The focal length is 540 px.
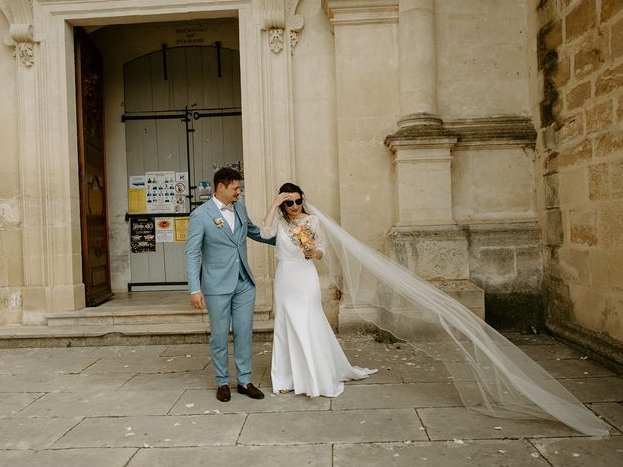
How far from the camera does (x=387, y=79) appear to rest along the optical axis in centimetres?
666

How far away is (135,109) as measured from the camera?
29.8 feet

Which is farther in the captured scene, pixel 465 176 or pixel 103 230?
pixel 103 230

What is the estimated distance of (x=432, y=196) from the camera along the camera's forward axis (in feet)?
20.7

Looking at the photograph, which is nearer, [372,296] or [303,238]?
[303,238]

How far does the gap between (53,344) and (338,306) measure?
3427 mm

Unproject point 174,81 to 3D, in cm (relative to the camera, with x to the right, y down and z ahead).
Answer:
(-229, -254, 908)

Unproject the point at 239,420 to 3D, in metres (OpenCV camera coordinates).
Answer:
(-0.52, 1.36, 3.96)

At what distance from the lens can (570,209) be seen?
19.1 ft

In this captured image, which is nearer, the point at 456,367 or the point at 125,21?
the point at 456,367

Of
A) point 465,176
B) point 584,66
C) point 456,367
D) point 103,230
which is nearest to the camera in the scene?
point 456,367

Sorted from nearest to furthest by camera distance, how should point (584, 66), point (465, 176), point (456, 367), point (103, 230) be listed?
1. point (456, 367)
2. point (584, 66)
3. point (465, 176)
4. point (103, 230)

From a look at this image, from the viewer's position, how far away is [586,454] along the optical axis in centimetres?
323

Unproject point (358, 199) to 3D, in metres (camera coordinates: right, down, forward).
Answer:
(0.58, -0.42, 6.67)

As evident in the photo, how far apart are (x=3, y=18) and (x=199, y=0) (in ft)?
8.29

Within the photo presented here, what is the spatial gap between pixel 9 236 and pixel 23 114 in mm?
1570

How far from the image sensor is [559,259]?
239 inches

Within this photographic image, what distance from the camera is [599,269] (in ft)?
17.4

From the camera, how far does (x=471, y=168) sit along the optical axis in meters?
6.56

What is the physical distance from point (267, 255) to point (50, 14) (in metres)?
4.15

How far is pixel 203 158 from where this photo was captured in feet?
29.6

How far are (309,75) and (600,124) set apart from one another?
3390mm

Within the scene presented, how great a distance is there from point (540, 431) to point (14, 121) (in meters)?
6.89
